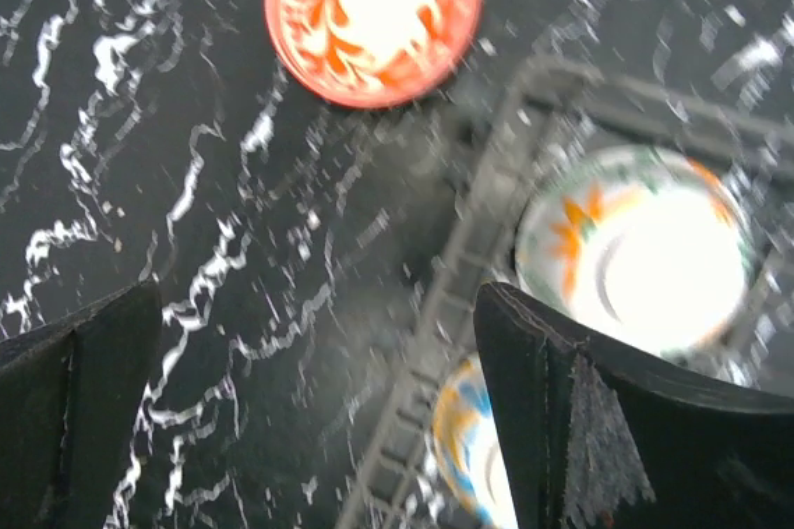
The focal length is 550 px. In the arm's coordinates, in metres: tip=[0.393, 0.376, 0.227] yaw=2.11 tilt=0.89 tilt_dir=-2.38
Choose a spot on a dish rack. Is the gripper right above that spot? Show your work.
Dish rack: pixel (565, 110)
Spot straight below the gripper: (411, 249)
Gap right in the picture ≈ 0.093 m
Gap up in the picture ≈ 0.084 m
Picture right, in the arm's axes = (cos(yaw), sin(yaw)) = (cos(2.11), sin(2.11)) = (-0.513, 0.858)
Picture up, in the arm's axes = (-sin(yaw), cos(yaw)) = (-0.858, -0.513)
Move = gap right × picture right + gap up × picture up = 0.093 × (-0.513, 0.858) + 0.084 × (-0.858, -0.513) = (-0.120, 0.037) m
Goal = tip + move = (0.393, 0.376) + (-0.120, 0.037) = (0.273, 0.413) m
Distance to move = √((-0.120)² + 0.037²) = 0.126 m
Lined up (within 0.02 m)? 0.126 ≥ 0.02, so no
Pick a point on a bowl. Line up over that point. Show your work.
Bowl: pixel (634, 244)
Spot straight below the gripper: (411, 249)
Gap right in the picture ≈ 0.115 m
Gap up in the picture ≈ 0.007 m
Picture right, in the arm's axes = (cos(yaw), sin(yaw)) = (cos(2.11), sin(2.11)) = (-0.513, 0.858)
Picture up, in the arm's axes = (-sin(yaw), cos(yaw)) = (-0.858, -0.513)
Move = gap right × picture right + gap up × picture up = 0.115 × (-0.513, 0.858) + 0.007 × (-0.858, -0.513) = (-0.065, 0.095) m
Goal = tip + move = (0.393, 0.376) + (-0.065, 0.095) = (0.328, 0.471) m
Distance to move = √((-0.065)² + 0.095²) = 0.115 m
Lined up before moving (within 0.02 m)? 0.115 ≥ 0.02, so no
